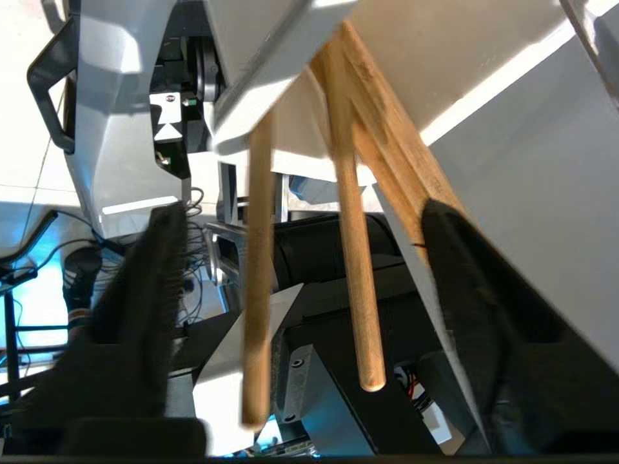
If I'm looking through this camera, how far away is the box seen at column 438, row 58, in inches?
6.9 in
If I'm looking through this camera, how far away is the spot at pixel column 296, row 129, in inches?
5.3 in
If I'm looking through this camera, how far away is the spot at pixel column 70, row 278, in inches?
45.5 in
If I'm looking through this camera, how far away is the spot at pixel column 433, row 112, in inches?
6.9 in
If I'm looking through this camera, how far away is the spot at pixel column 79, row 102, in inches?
18.4 in
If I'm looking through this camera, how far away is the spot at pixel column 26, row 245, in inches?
41.0 in
